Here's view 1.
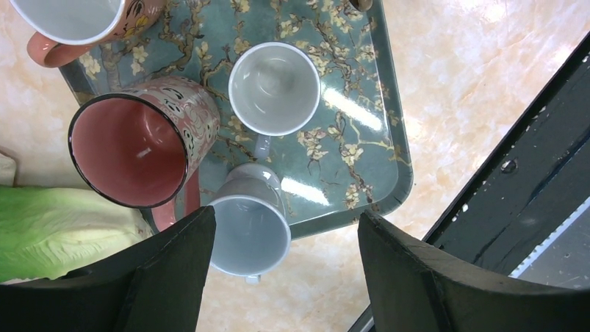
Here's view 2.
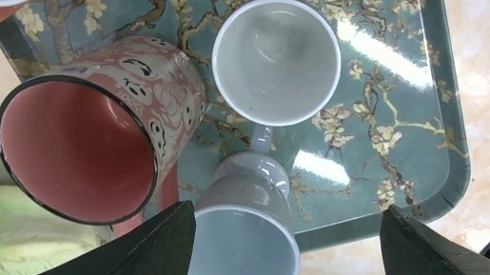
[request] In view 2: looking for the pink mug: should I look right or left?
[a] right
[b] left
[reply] [b]
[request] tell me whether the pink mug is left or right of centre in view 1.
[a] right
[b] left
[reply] [b]
